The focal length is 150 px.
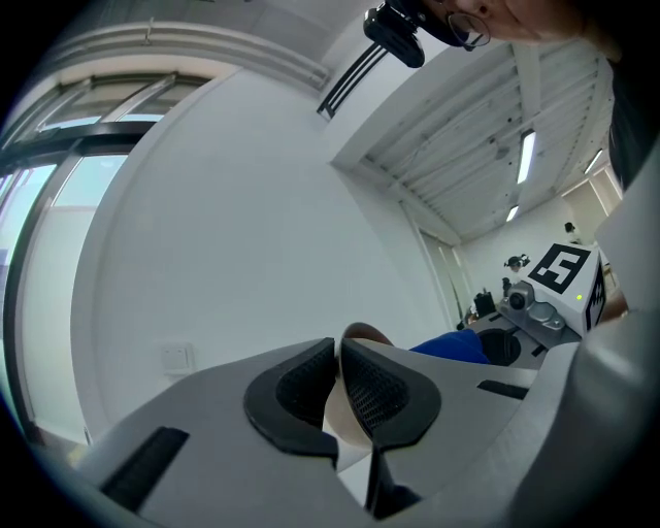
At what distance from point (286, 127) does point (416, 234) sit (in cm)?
170.6

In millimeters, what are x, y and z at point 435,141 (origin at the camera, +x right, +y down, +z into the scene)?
(1056, -1267, 1208)

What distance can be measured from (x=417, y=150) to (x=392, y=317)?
165.1 centimetres

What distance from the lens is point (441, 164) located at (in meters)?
1.507

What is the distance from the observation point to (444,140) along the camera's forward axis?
1.183 m

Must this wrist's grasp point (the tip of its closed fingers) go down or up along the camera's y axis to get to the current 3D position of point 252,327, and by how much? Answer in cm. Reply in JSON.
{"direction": "down", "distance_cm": 14.9}

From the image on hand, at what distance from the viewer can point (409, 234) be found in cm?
161.1

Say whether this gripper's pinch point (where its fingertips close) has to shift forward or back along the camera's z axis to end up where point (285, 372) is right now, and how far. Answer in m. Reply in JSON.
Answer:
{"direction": "back", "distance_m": 0.045}

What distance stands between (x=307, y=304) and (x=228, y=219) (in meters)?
0.446

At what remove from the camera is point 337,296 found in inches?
26.94

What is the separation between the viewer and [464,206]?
2.456m

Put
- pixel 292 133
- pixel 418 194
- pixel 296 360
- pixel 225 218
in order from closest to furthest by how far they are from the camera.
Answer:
pixel 296 360 < pixel 225 218 < pixel 292 133 < pixel 418 194

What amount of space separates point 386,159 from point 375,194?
17.62 inches

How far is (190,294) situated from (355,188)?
1.263m

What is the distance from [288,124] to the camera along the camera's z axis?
40.83 inches

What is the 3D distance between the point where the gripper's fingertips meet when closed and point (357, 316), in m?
0.636

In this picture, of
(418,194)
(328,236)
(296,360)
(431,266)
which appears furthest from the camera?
(418,194)

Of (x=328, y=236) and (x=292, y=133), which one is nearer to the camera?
(x=328, y=236)

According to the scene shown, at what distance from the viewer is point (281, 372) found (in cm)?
6.4

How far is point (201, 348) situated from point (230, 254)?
1.011 feet

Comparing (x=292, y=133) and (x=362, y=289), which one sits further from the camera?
(x=292, y=133)

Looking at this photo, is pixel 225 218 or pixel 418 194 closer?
pixel 225 218

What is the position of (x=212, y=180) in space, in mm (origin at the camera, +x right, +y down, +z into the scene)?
(-505, -343, 509)

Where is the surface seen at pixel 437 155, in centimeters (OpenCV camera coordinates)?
(118.1, -123.5, 137.6)

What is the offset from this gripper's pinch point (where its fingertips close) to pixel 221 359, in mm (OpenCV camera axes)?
(-331, 223, 236)

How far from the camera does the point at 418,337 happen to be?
96.8 centimetres

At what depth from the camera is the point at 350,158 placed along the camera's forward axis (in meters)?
1.108
